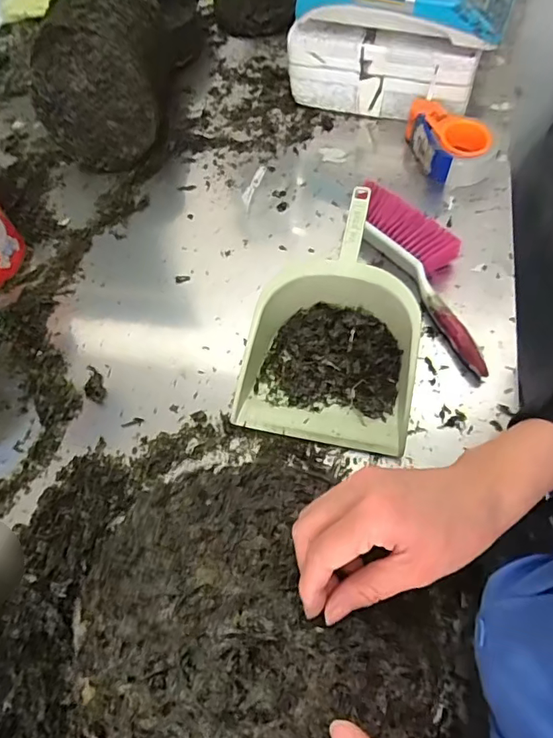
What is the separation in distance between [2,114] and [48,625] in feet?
3.333

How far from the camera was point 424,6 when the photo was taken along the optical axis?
0.788 m

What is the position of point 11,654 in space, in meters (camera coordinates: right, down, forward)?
(-0.287, 0.309, 0.535)

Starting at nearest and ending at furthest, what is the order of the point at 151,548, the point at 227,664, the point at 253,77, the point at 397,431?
1. the point at 227,664
2. the point at 151,548
3. the point at 397,431
4. the point at 253,77

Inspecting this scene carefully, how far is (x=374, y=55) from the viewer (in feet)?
2.802

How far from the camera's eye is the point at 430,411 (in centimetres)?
64.4

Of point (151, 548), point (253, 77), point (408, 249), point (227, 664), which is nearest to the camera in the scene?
point (227, 664)

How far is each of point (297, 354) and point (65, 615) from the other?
409 mm

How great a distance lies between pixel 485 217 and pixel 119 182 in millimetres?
650

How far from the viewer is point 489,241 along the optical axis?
0.782 meters

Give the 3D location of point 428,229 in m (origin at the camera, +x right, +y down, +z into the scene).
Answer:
(0.222, -0.203, 0.721)

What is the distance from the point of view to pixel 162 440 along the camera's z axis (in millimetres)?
655

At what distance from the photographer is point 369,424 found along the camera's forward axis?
62.7cm

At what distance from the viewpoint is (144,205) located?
2.889ft

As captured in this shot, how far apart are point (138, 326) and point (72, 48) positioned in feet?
1.557

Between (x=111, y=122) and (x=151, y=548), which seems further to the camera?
(x=111, y=122)

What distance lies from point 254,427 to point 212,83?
0.803 m

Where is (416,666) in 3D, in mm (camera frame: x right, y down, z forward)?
(77, 164, 270)

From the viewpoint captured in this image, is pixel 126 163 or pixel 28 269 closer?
pixel 28 269

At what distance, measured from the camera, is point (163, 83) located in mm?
990

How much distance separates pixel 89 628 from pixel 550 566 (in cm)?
29.0

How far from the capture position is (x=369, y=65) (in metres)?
0.870

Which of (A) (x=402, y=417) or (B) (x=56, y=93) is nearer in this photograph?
(A) (x=402, y=417)
